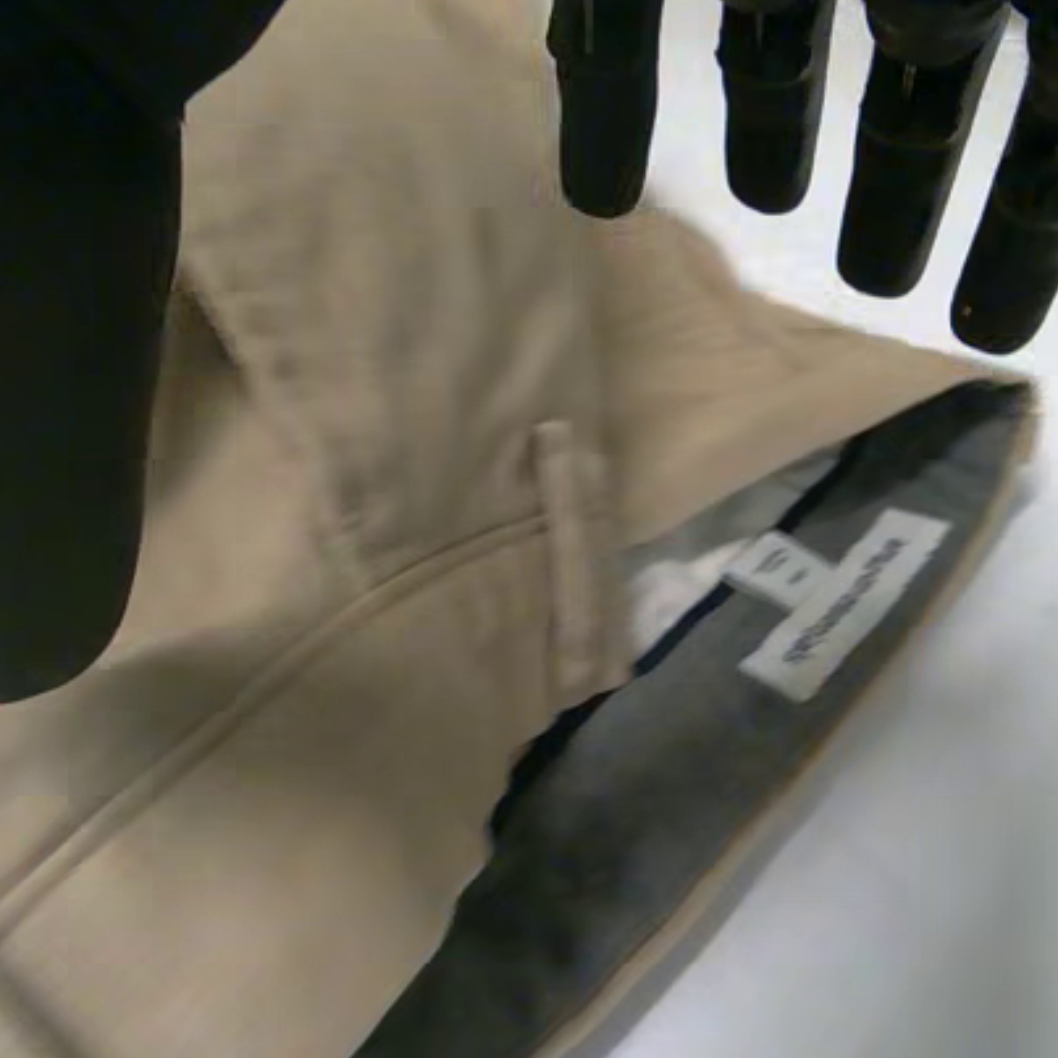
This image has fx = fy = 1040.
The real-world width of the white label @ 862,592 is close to 1.6cm.
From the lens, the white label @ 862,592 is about 24.3cm away.
